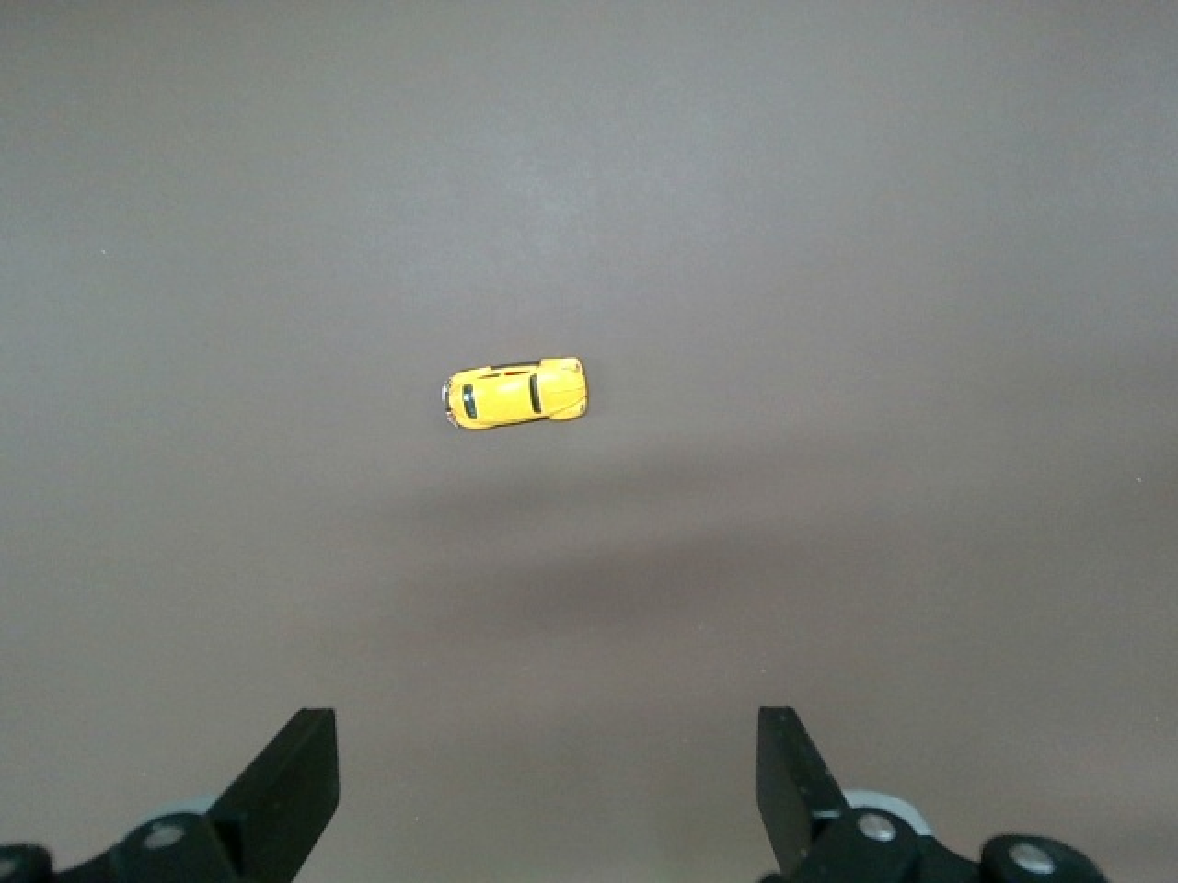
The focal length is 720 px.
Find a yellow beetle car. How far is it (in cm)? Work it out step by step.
Location: (488, 396)
Edges: (444, 401), (585, 386)
Size in the image = sqrt((585 - 444)**2 + (401 - 386)**2) = 142 px
Physical size ~ 10.8 cm
Depth = focal length * physical size / size in the image = 720 * 10.8 / 142 = 54.8 cm
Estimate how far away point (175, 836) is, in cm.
10.3
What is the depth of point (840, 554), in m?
0.589
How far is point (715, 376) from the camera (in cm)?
55.9
